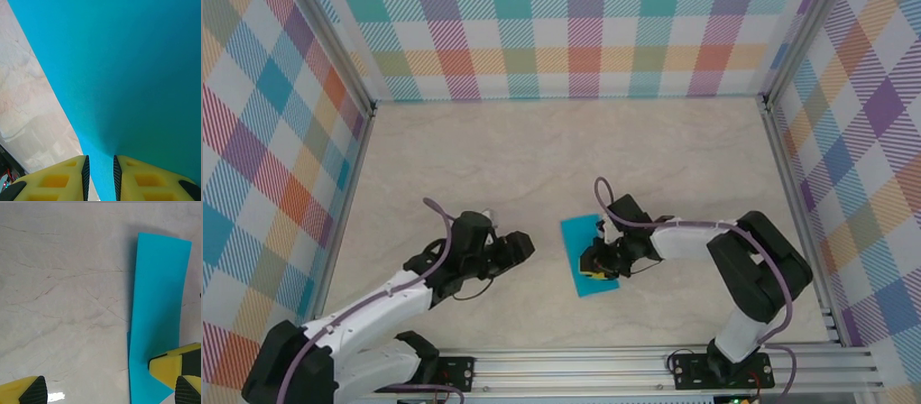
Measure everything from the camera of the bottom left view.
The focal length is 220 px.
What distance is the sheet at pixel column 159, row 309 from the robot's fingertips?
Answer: 6.8 in
